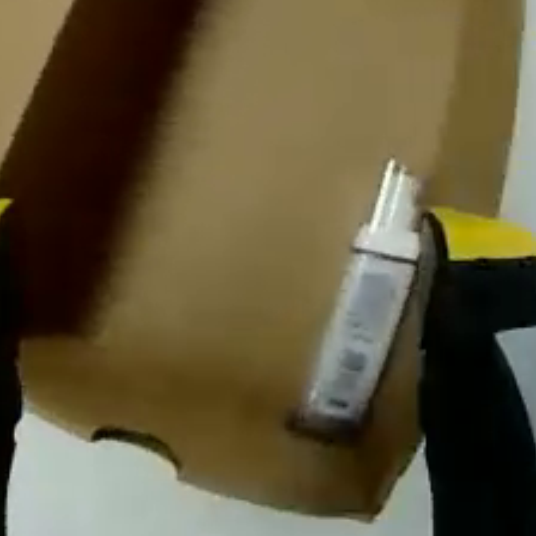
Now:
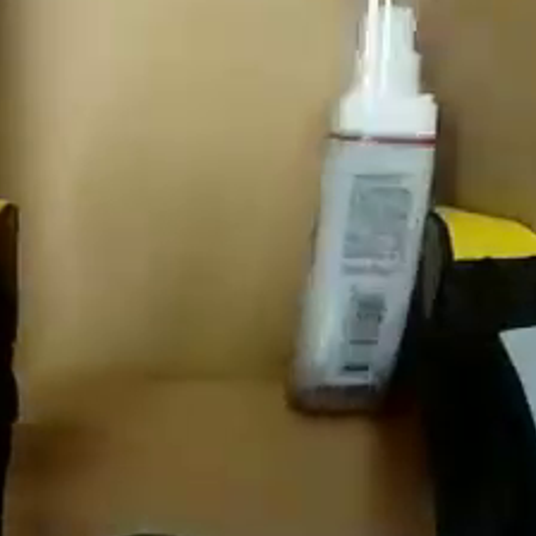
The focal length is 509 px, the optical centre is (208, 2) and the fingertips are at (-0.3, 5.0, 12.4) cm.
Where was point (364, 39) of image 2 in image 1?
[380, 192]
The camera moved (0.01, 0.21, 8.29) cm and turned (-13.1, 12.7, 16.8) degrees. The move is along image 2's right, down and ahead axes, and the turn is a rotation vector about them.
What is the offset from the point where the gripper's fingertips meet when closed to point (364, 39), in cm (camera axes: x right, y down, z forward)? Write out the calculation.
In image 1: (380, 192)
Lens distortion: too large to triangulate
Estimated depth ≈ 12.9 cm
Right of the camera ≈ 4.1 cm
Down from the camera ≈ 1.0 cm
Offset = (right, down, depth) − fingertips = (4.1, 1.0, 12.9) − (-0.3, 5.0, 12.4) = (4.4, -4.0, 0.5) cm
Would the fingertips close on that exact spot? no
